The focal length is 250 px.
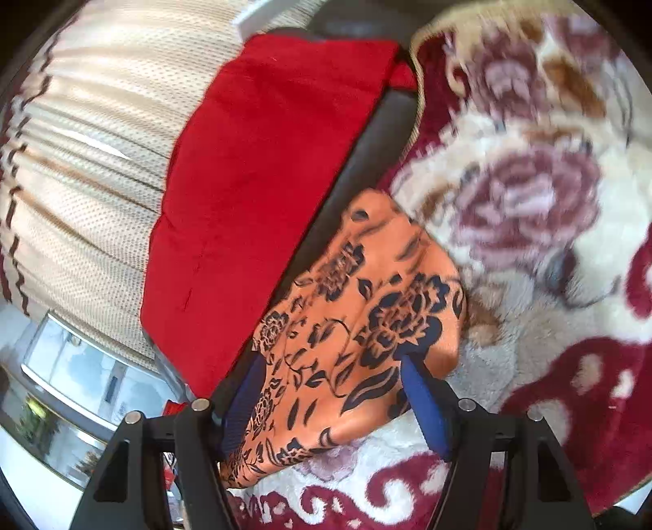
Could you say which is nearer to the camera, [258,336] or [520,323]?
[520,323]

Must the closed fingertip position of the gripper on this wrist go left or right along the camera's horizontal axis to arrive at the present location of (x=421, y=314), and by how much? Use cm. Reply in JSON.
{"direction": "right", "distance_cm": 6.2}

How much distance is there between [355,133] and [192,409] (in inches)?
18.88

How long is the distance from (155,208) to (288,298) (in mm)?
802

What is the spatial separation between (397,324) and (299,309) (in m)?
0.201

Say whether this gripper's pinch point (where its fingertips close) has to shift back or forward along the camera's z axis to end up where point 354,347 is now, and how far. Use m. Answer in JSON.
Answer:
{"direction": "forward", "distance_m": 0.070}

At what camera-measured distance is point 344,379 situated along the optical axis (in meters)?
0.182

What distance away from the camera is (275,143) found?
46.0cm

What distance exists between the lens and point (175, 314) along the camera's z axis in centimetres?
78.9

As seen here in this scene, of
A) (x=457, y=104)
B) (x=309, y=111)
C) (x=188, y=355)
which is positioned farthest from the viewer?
(x=188, y=355)

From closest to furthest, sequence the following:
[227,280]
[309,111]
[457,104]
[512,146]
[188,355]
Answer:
[512,146]
[457,104]
[309,111]
[227,280]
[188,355]

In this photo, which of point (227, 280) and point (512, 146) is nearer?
point (512, 146)

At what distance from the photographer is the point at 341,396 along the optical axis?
17.2cm

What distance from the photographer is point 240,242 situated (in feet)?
1.853

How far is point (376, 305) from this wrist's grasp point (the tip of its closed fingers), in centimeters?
8.9

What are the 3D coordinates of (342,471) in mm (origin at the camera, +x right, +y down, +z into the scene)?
(12, 167, 180)

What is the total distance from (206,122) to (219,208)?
0.246 metres

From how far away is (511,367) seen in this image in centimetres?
11.2

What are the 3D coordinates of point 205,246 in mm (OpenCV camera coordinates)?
(-335, -103, 617)

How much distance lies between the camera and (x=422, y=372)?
0.097 meters

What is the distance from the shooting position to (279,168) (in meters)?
0.475

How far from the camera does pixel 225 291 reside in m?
0.632

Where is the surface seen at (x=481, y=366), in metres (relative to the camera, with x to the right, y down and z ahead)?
(0.095, 0.052, 0.131)

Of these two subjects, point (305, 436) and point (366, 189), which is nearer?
point (305, 436)

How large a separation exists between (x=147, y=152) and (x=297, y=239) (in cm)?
72.1

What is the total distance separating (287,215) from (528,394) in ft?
1.628

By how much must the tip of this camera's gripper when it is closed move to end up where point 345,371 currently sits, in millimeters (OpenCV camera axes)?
(12, 31, 58)
